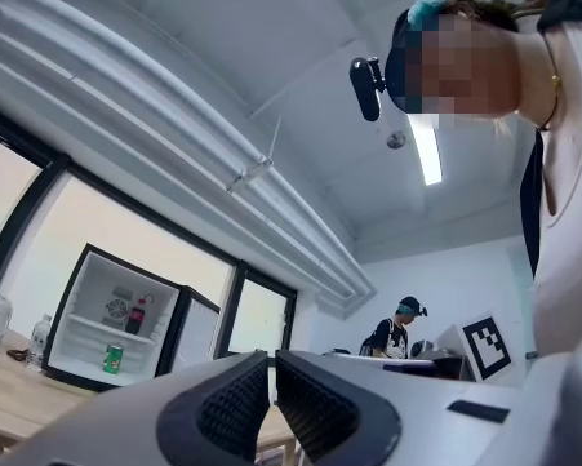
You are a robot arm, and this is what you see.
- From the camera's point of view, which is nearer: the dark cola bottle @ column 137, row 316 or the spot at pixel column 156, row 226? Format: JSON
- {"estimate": "dark cola bottle @ column 137, row 316"}
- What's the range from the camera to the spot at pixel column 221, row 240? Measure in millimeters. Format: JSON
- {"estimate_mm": 1546}
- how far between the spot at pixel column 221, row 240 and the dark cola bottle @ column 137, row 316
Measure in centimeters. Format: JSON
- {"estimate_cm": 95.7}
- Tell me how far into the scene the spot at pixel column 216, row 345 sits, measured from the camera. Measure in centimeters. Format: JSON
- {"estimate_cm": 134.6}
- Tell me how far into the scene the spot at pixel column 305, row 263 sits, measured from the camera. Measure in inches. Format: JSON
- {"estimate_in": 85.6}
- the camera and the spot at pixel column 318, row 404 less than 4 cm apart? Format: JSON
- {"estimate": false}
